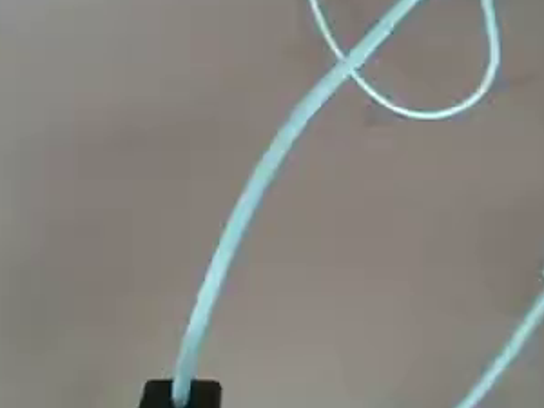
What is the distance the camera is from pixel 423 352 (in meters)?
0.543

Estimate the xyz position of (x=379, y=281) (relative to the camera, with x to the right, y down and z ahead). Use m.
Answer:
(0.078, 0.057, 0.523)

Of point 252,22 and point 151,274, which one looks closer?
point 252,22

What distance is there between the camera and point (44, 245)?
1.816ft

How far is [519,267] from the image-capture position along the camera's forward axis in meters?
0.502

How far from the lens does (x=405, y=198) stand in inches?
19.40

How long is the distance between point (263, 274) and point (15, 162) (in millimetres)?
208

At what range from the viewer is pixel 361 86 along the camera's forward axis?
1.519 ft

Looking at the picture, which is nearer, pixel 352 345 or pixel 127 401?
pixel 352 345

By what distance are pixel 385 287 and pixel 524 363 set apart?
118 millimetres

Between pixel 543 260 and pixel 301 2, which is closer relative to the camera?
pixel 301 2

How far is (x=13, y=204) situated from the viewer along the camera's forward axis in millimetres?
541

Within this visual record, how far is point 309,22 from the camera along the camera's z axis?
0.451 m

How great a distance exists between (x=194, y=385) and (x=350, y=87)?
1.131 feet

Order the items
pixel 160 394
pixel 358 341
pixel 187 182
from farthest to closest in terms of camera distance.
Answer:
pixel 358 341 → pixel 187 182 → pixel 160 394

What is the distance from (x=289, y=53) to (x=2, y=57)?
0.206 m

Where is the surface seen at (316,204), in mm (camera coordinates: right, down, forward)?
(31, 0, 504)

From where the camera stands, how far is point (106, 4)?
46.4 cm

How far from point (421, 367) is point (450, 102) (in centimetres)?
21.0

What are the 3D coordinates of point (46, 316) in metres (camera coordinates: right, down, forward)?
(-0.191, 0.095, 0.584)

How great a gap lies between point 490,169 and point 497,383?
6.86 inches

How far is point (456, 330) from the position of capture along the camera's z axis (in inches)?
20.89

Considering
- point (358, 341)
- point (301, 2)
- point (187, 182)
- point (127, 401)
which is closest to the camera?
point (301, 2)
